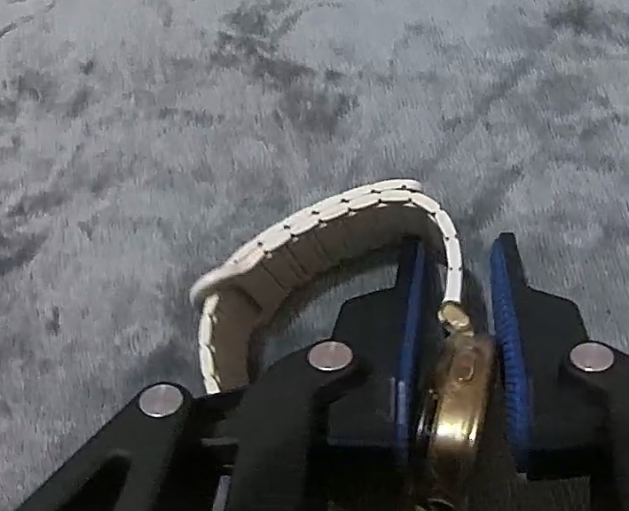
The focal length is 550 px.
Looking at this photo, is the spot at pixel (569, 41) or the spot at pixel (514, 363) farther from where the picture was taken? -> The spot at pixel (569, 41).
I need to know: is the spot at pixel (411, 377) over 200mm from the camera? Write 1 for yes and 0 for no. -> 0
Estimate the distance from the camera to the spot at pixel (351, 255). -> 130mm.
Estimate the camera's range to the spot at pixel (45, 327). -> 139mm.
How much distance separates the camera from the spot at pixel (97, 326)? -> 137mm.
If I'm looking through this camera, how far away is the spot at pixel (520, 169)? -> 135mm.
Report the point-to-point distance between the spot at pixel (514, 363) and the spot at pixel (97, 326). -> 104mm.
